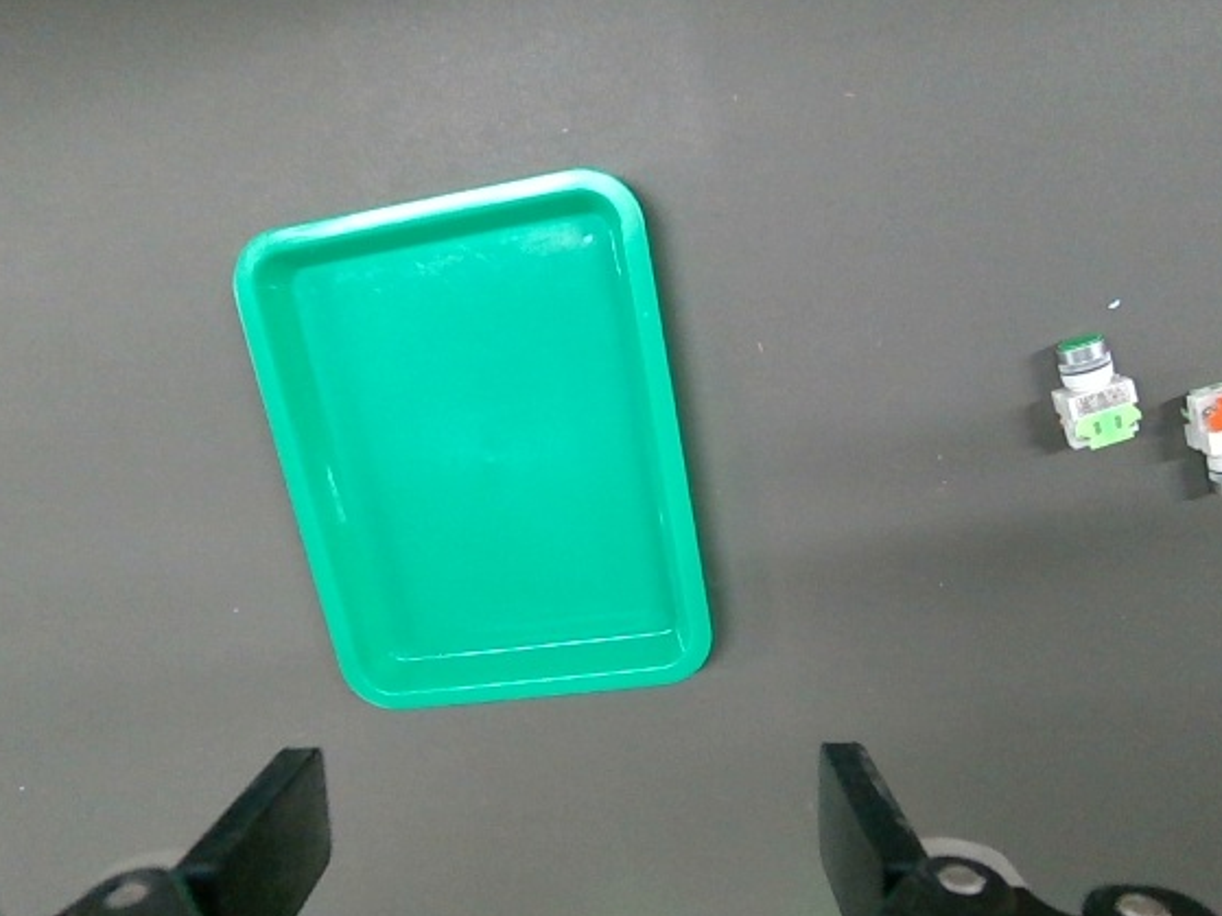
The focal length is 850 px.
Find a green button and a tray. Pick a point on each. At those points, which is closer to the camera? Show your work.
Green button: at (1094, 403), depth ≈ 48.3 cm
Tray: at (482, 451), depth ≈ 56.7 cm
Depths: 48.3 < 56.7
Closer to the camera: green button
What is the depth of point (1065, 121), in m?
0.472
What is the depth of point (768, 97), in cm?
48.8
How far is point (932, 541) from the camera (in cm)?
54.6
